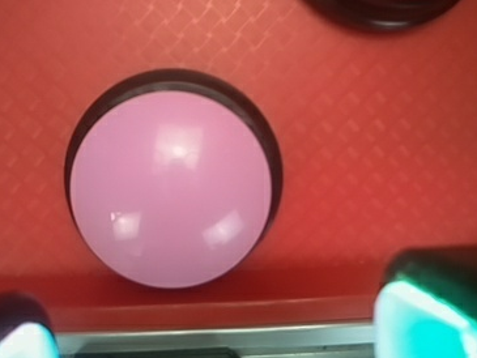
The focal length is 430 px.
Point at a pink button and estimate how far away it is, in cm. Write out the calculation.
Position in the image: (171, 175)
Edge pixels: (100, 259), (241, 118)
Size in the image = sqrt((241 - 100)^2 + (259 - 118)^2) = 199 px
Real size ≈ 6.9 cm
Depth = focal length * real size / size in the image = 430 * 6.9 / 199 = 14.9 cm
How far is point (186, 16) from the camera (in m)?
0.170
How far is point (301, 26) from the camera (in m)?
0.172
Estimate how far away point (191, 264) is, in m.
0.152
